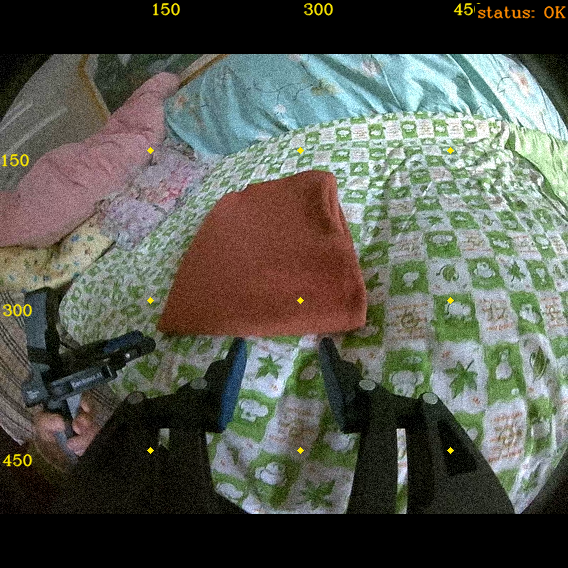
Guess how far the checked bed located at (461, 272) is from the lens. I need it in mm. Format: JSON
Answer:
{"result_mm": 161}
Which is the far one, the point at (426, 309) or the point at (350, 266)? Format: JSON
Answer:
{"result": "point at (350, 266)"}
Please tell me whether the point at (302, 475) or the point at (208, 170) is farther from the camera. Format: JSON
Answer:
{"result": "point at (208, 170)"}
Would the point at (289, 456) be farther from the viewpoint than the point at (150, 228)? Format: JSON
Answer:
{"result": false}
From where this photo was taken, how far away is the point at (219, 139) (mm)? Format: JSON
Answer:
{"result_mm": 620}
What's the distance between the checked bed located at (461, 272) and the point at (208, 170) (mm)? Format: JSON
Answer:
{"result_mm": 773}
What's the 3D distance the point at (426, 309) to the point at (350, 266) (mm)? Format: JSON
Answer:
{"result_mm": 81}
